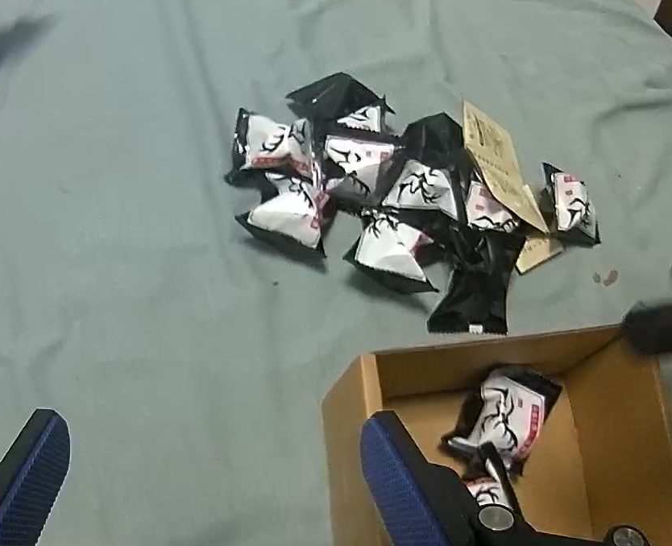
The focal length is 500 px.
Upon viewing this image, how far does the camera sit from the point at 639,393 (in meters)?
0.235

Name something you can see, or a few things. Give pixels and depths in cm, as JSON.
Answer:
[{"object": "cardboard box", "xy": [618, 443], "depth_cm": 24.6}]

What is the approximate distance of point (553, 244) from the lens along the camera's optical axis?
339 millimetres

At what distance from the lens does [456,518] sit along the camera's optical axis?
0.266 feet

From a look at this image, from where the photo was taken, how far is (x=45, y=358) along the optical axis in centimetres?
24.6

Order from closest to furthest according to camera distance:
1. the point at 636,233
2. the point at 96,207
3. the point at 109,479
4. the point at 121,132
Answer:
the point at 109,479 < the point at 96,207 < the point at 121,132 < the point at 636,233

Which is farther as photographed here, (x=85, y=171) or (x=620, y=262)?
(x=620, y=262)

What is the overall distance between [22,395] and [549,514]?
0.316 m

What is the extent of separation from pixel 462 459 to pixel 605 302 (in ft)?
0.546

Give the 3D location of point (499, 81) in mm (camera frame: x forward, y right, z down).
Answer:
(426, 161, -175)

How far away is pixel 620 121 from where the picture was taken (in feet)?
1.416

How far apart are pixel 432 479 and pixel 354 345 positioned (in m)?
0.190

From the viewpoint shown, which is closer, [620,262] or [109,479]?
[109,479]

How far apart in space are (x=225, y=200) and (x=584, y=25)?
525 millimetres

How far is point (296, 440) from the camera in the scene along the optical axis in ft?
0.822

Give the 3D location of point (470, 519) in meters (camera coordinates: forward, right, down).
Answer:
(0.081, 0.026, 0.043)

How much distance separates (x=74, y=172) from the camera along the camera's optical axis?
1.021 ft

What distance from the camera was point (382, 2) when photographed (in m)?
0.466
